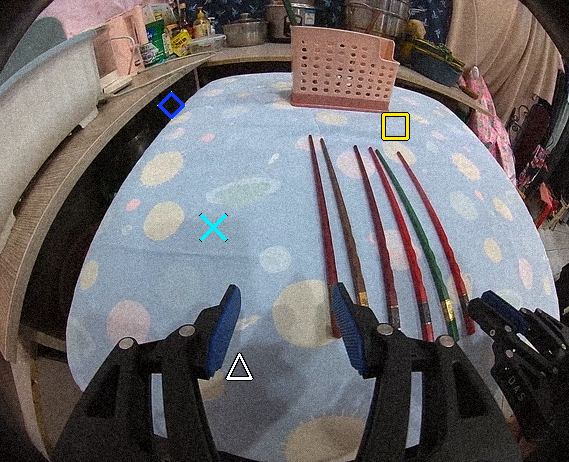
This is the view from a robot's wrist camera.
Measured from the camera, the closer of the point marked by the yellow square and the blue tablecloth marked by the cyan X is the blue tablecloth marked by the cyan X.
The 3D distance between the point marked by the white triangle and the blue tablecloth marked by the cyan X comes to one hundred twenty millimetres.
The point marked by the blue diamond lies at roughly four hundred ninety-nine millimetres from the camera.
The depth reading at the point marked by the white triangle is one hundred twenty-seven millimetres.
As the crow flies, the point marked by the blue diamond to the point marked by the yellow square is five hundred eighty-four millimetres.
